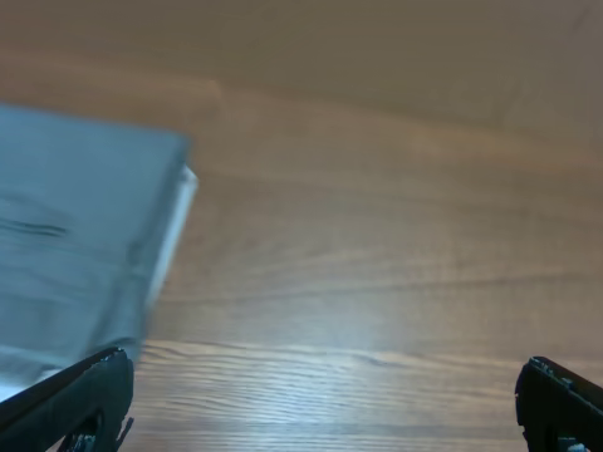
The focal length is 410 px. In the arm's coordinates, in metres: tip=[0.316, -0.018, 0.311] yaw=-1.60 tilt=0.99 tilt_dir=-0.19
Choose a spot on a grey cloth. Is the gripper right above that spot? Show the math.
Grey cloth: pixel (52, 183)
Spot straight below the gripper: (240, 433)
Error right in the picture ≈ -0.195 m
Error up in the picture ≈ 0.198 m
Picture right, in the arm's axes = (cos(yaw), sin(yaw)) = (cos(-1.60), sin(-1.60)) = (-0.029, -1.000)
Picture up, in the arm's axes = (-sin(yaw), cos(yaw)) = (1.000, -0.029)
Move = error right · picture right + error up · picture up = -0.195 · (-0.029, -1.000) + 0.198 · (1.000, -0.029) = (0.204, 0.189) m
Target = tip + move = (0.316, -0.018) + (0.204, 0.189) = (0.520, 0.171) m
Length of the move = √(0.204² + 0.189²) = 0.278 m
Lined up (within 0.02 m)? 0.278 ≥ 0.02, so no
